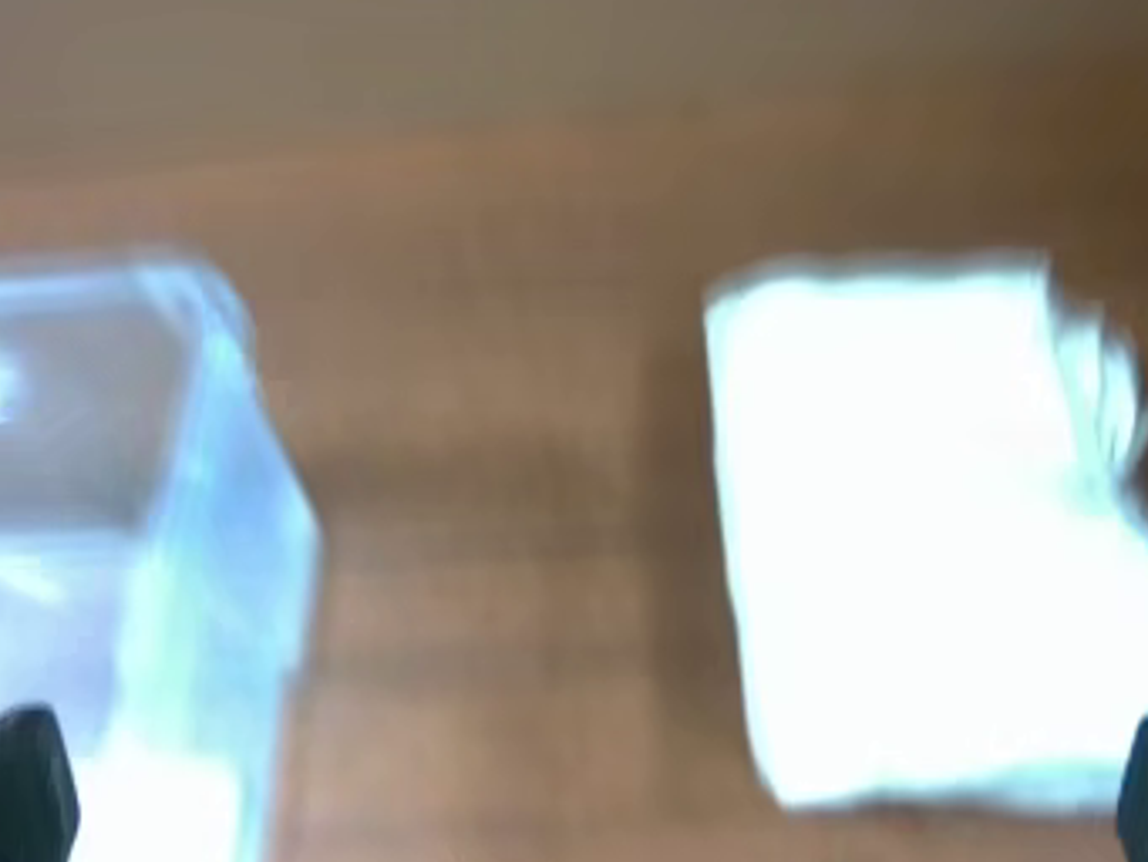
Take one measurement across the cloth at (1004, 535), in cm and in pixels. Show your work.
True size ≈ 19.1 cm
Endpoints: (974, 262), (1035, 811)
Size in the image = √((1035 − 974)² + (811 − 262)²) = 552 px
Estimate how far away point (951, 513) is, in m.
0.358
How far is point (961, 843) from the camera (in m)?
0.360
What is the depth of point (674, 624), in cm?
40.9
